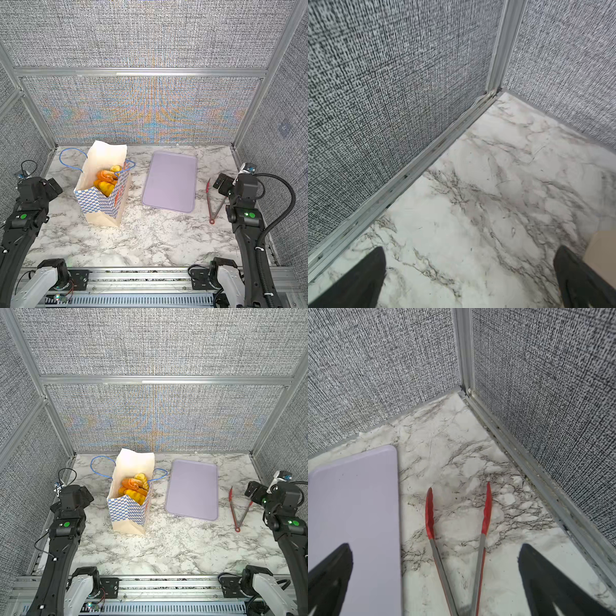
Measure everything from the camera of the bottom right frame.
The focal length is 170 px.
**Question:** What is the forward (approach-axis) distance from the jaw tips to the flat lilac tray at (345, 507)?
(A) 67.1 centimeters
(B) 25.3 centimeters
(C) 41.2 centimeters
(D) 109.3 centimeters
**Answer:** B

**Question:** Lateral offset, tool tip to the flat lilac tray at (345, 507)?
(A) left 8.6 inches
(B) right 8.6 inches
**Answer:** A

